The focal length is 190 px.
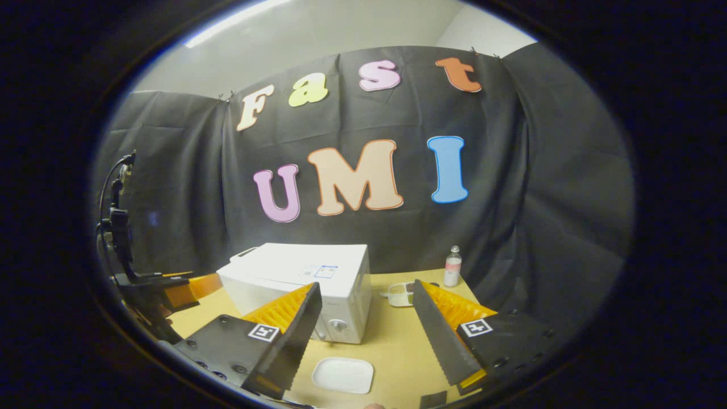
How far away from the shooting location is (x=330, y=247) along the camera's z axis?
592mm

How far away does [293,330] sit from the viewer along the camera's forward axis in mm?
71

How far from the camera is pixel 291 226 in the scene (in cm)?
81.9

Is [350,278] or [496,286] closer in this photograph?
[350,278]

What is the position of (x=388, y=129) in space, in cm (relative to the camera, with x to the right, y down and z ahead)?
(9.9, -36.8, 66.5)

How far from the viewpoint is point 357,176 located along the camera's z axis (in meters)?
0.725

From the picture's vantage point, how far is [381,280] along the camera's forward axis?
75.2 cm

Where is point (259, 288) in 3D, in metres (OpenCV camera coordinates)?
(-0.268, 0.229, 0.367)

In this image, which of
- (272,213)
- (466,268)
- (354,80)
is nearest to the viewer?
(354,80)

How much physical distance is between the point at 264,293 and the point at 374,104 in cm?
85.6

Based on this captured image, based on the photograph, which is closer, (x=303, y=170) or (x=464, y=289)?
(x=464, y=289)

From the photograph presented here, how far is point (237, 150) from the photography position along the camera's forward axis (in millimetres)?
795

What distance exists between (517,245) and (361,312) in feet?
2.618

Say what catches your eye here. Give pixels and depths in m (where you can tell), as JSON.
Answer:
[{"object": "divided dish", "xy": [402, 294], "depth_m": 0.617}, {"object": "small bottle", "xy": [453, 265], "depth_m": 0.588}, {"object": "white plate", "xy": [343, 375]}]

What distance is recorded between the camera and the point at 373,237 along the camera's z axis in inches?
30.28

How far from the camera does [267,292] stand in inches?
14.38

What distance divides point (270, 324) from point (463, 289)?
2.343 feet

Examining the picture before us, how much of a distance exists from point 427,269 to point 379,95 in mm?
909
